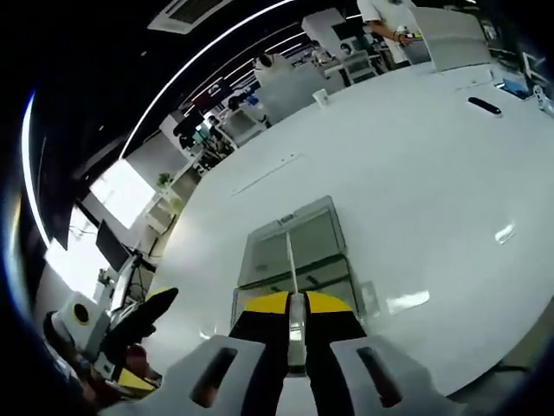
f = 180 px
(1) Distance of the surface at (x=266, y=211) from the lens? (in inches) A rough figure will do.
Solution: That's 16 inches.
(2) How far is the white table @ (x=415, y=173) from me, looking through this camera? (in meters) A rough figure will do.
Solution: Estimated at 0.25 meters.
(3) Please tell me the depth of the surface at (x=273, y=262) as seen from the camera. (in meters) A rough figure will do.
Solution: Looks like 0.26 meters.
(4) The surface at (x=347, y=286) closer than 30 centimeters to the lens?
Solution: Yes
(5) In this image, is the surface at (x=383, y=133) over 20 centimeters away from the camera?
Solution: Yes
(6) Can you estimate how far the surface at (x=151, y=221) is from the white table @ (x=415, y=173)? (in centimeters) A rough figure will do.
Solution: About 497 centimeters, straight-line.
